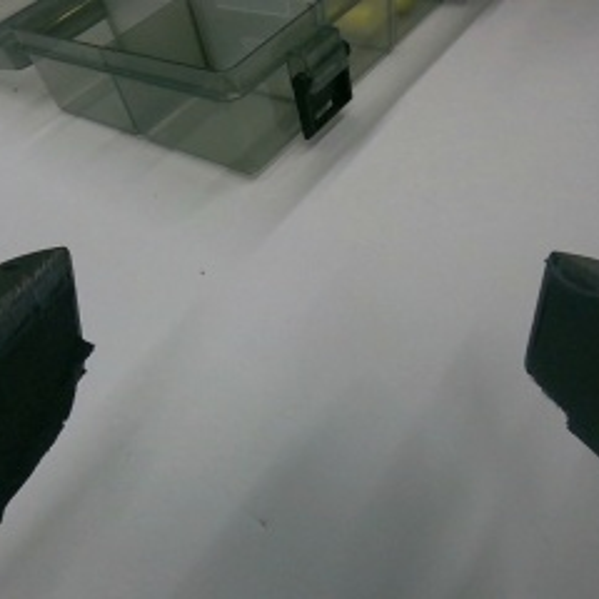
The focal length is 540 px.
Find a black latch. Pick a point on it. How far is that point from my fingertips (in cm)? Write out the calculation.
Where the fingertips would meet: pixel (316, 330), depth: about 11.2 cm
Black latch: pixel (320, 73), depth: about 18.5 cm
Ahead = object depth - fingertip depth = 18.5 - 11.2 = 7.3 cm
Right of the fingertips: about 0.9 cm
Down from the fingertips: about -8.4 cm
Total distance = sqrt(ahead^2 + right^2 + down^2) = sqrt(7.3^2 + 0.9^2 + (-8.4)^2) = 11.2 cm
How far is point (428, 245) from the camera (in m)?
0.162
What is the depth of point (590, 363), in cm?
8.2
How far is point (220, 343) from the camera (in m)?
0.153
